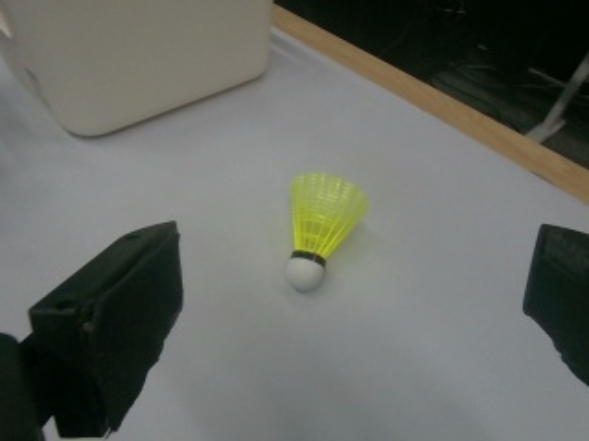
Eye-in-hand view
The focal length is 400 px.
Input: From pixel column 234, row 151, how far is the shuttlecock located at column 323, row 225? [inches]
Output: 5.8 in
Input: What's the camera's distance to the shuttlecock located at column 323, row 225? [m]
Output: 0.293 m
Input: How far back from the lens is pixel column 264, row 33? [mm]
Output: 441 mm
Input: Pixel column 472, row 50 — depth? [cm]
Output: 185.5 cm
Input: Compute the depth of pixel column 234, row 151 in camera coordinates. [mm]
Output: 394 mm
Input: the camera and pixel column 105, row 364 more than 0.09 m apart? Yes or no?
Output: no
